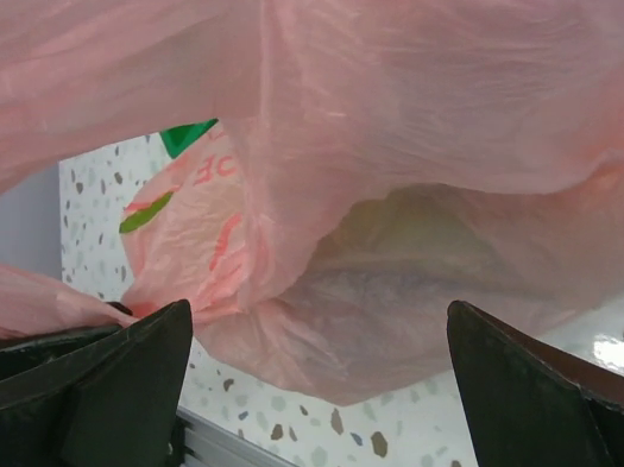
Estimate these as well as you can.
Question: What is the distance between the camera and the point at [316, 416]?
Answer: about 378 millimeters

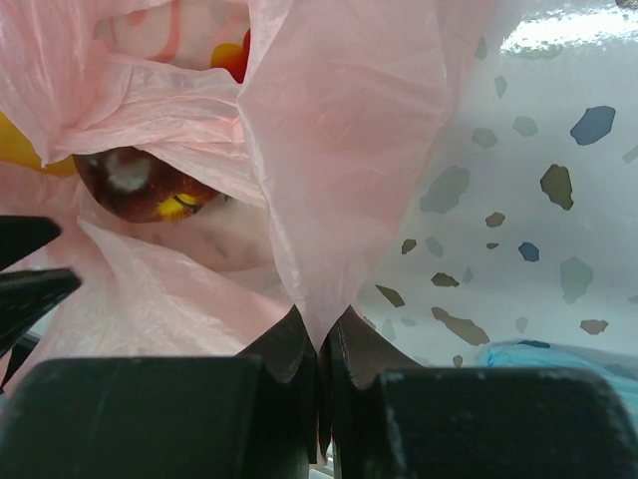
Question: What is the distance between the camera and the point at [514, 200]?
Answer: about 172 millimeters

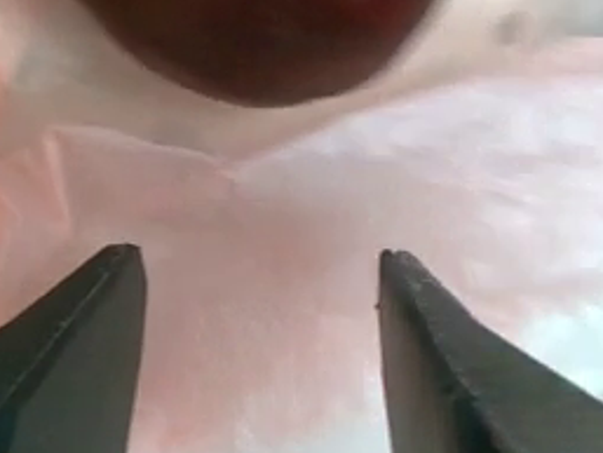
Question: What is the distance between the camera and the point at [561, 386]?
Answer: about 92 millimeters

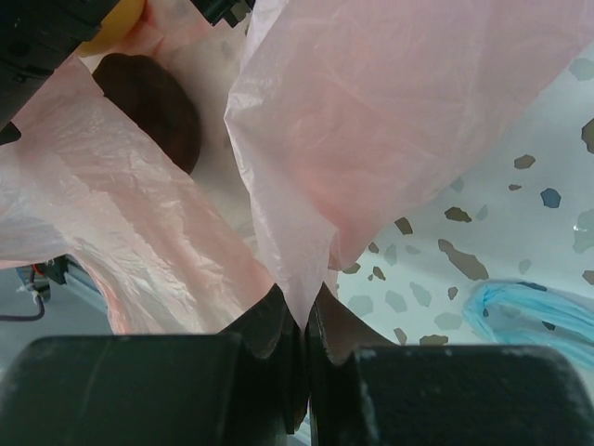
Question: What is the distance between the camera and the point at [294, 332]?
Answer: about 84 millimeters

